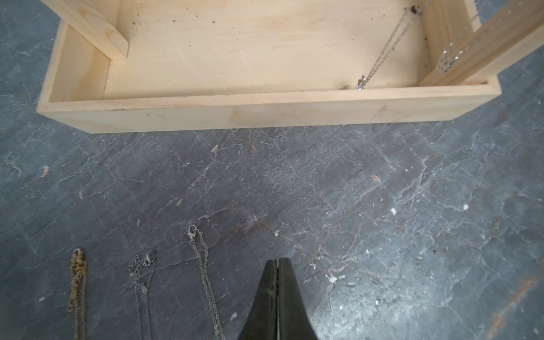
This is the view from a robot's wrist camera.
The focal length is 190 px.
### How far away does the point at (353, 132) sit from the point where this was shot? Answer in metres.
0.156m

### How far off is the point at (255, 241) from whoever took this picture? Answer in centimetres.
14.0cm

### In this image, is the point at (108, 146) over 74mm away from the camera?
yes

